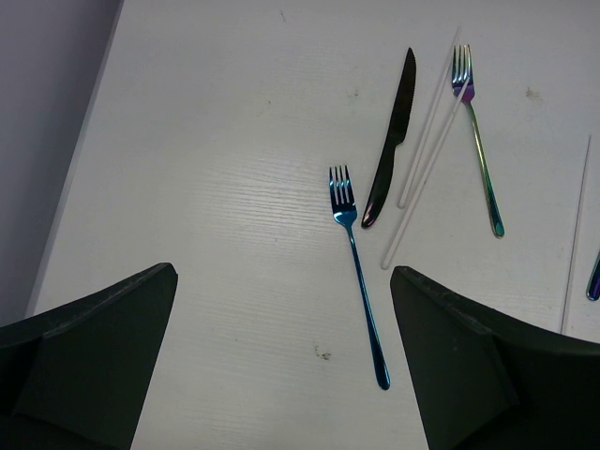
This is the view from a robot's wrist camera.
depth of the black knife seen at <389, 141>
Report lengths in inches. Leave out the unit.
15.0
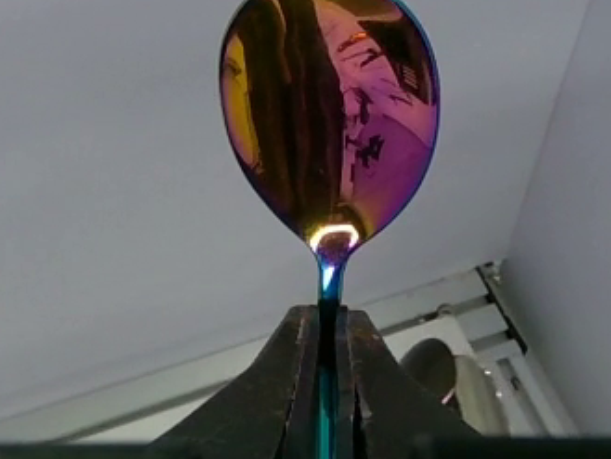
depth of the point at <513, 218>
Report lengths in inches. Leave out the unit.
19.1
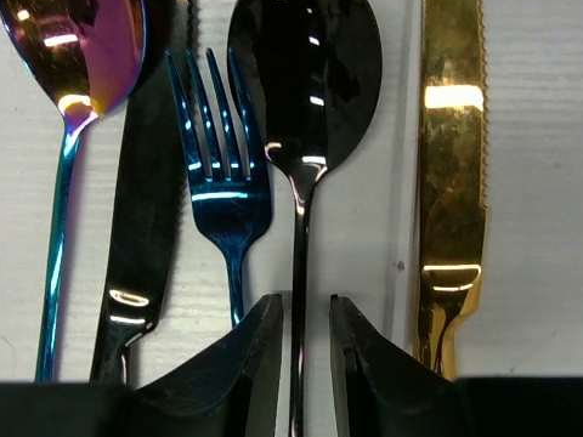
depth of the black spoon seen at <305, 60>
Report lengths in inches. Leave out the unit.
5.0
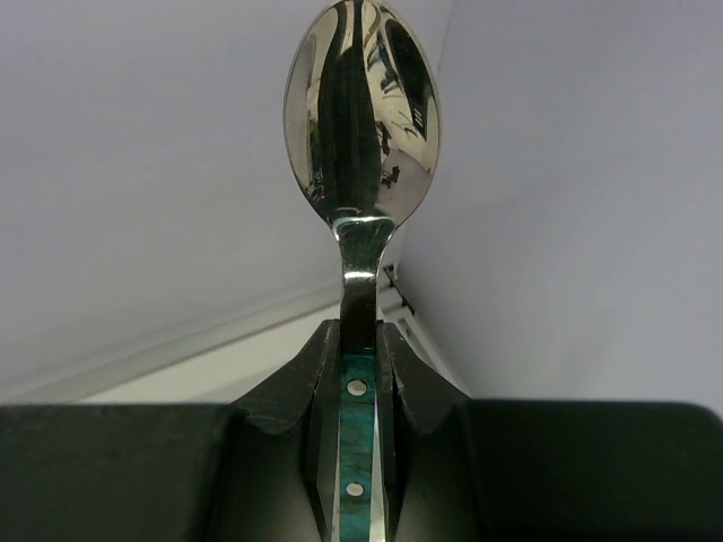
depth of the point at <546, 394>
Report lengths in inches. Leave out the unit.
14.0
